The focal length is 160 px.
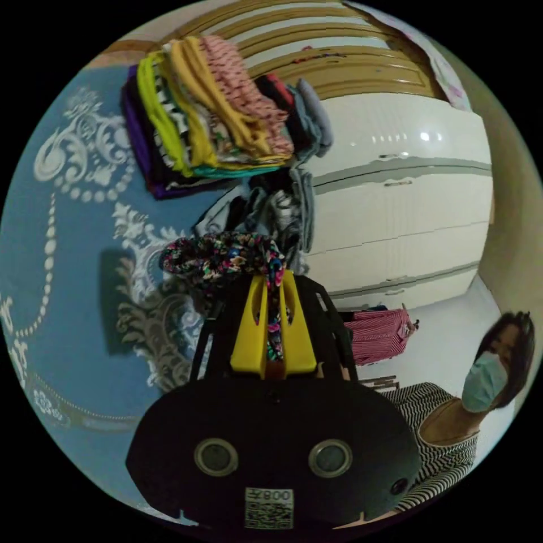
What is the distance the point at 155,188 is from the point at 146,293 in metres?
0.26

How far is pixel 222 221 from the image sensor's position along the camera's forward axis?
0.44 meters

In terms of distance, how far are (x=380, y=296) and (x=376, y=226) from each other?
1235 mm

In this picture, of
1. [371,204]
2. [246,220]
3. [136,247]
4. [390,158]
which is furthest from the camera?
[371,204]

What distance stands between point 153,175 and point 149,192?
0.05m

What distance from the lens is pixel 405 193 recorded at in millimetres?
1121

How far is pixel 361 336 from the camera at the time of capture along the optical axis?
1906mm

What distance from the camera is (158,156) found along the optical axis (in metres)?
0.23

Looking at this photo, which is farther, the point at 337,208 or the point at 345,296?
the point at 345,296

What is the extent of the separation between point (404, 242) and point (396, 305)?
1.25 meters

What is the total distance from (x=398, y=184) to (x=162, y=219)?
181.8cm

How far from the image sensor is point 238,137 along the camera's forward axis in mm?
226

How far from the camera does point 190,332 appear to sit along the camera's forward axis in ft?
1.27

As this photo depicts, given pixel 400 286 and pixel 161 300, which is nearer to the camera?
pixel 161 300

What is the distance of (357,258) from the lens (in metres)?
1.81

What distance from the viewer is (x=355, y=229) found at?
1555 millimetres

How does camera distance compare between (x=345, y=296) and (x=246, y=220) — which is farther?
(x=345, y=296)

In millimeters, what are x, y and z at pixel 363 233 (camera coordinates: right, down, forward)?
(993, -486, 1568)

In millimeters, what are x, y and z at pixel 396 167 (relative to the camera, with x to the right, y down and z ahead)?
(1119, -1009, 989)

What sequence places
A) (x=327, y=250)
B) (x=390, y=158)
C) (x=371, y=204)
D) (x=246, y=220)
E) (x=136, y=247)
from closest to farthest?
(x=136, y=247) < (x=246, y=220) < (x=390, y=158) < (x=371, y=204) < (x=327, y=250)

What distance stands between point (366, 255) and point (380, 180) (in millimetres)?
897

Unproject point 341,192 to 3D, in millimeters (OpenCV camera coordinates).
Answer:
(646, -813, 1320)

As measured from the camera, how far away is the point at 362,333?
1.90m
